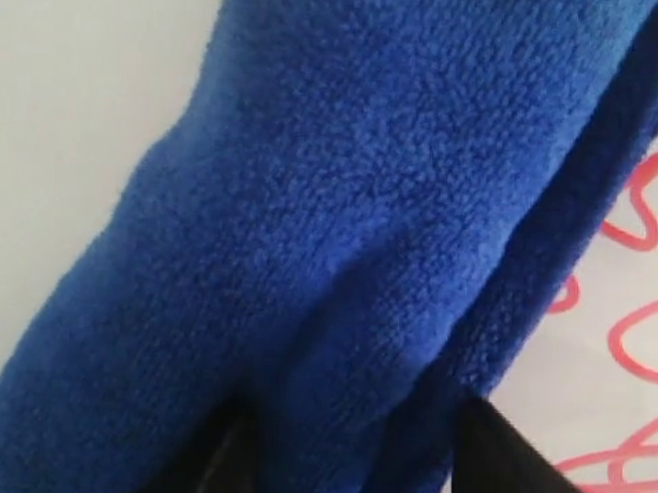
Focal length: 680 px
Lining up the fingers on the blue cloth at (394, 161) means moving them one centimetre right and five centimetres up.
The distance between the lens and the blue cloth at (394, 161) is ten centimetres.
